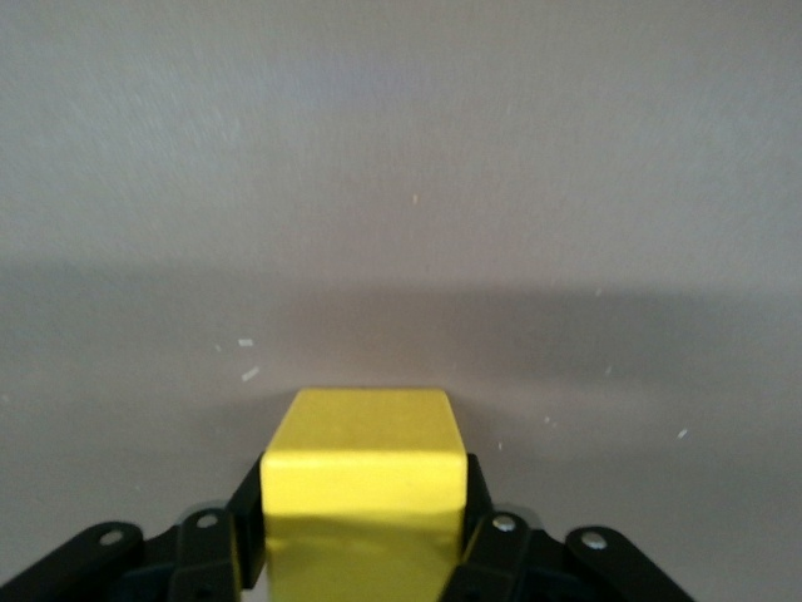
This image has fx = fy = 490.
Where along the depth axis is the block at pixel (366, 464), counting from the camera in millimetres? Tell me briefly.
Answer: Roughly 117 millimetres from the viewpoint.
